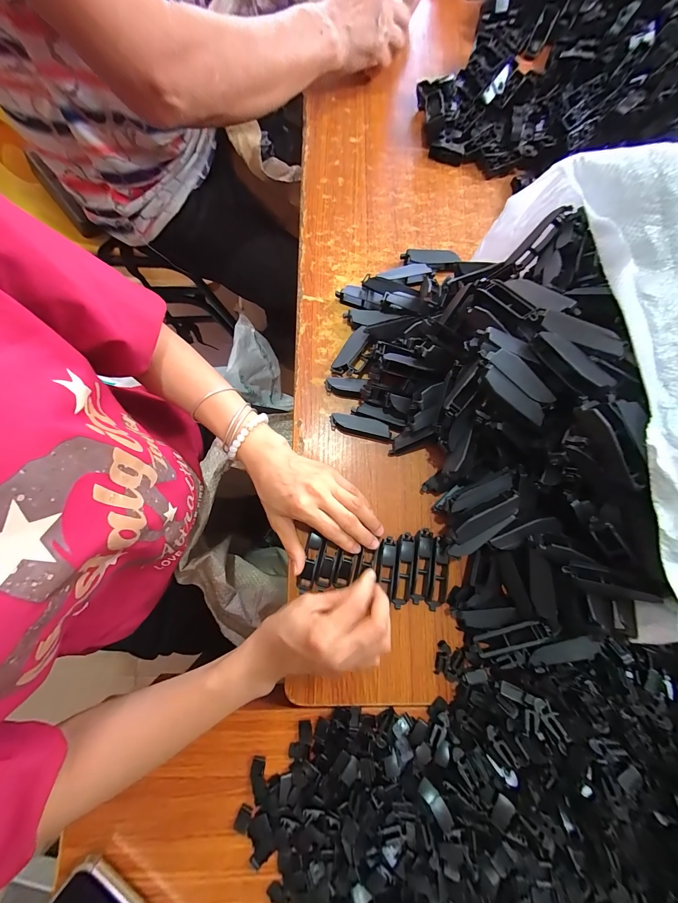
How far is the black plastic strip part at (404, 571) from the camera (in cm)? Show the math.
Endpoints: (407, 534), (399, 608)
Physical size: about 8.0 cm
Size in the image = sqrt((407 - 399)^2 + (608 - 534)^2) = 74 px
Focal length: about 310 px
Depth = focal length * physical size / size in the image = 310 * 8.0 / 74 = 33.5 cm
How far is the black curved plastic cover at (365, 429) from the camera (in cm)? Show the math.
Endpoints: (330, 420), (391, 433)
Physical size: about 7.2 cm
Size in the image = sqrt((391 - 330)^2 + (433 - 420)^2) = 62 px
Depth = focal length * physical size / size in the image = 310 * 7.2 / 62 = 36.0 cm
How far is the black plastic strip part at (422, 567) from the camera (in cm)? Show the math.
Endpoints: (425, 530), (419, 602)
Physical size: about 7.8 cm
Size in the image = sqrt((425 - 419)^2 + (602 - 530)^2) = 72 px
Depth = focal length * physical size / size in the image = 310 * 7.8 / 72 = 33.6 cm
